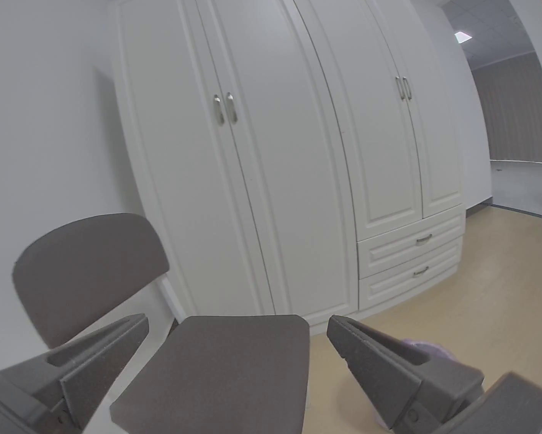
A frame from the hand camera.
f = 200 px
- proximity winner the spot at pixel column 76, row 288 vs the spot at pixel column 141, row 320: The spot at pixel column 141, row 320.
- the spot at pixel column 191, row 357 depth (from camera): 15 in.
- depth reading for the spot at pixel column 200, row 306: 30 in.
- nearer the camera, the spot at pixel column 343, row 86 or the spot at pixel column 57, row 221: The spot at pixel column 57, row 221.
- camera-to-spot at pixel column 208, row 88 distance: 24 in.
